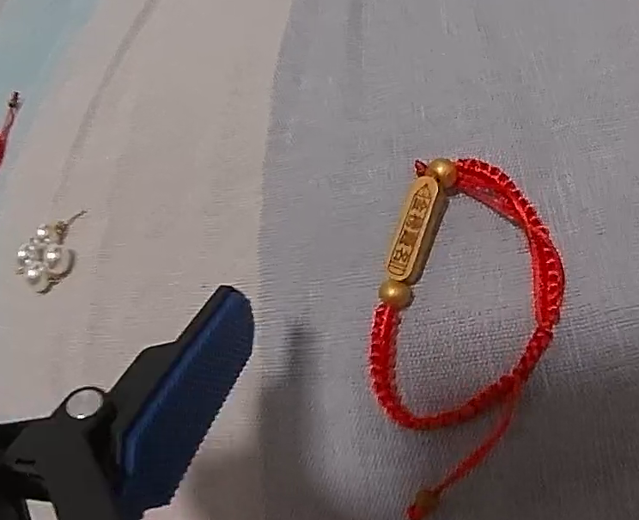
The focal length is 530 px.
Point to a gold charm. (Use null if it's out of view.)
(x=417, y=230)
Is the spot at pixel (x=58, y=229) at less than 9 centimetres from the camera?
no
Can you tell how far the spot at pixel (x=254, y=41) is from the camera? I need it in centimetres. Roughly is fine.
20 centimetres
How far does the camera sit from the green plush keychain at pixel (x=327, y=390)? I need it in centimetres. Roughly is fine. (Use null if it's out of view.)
null
